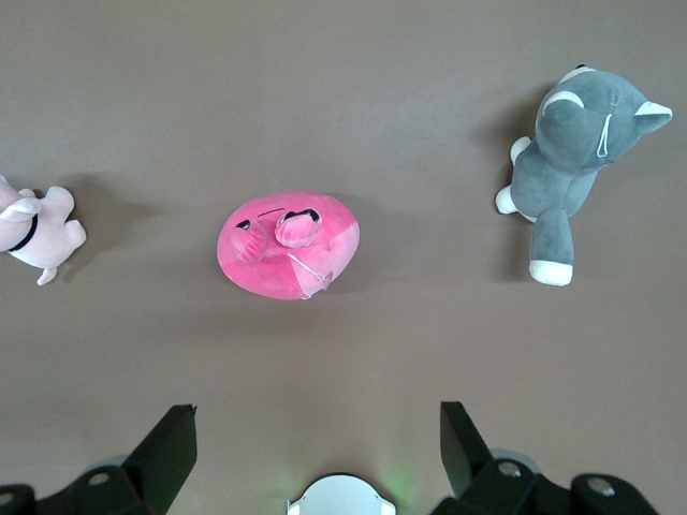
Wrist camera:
Would a ruler show the pink toy at (287, 241) as wider than 32 centimetres? Reply YES or NO.
Answer:
NO
Which is the far one, the pale plush at (37, 233) or the pink toy at (287, 241)? Tell me briefly.
Answer:
The pale plush is the farther one.
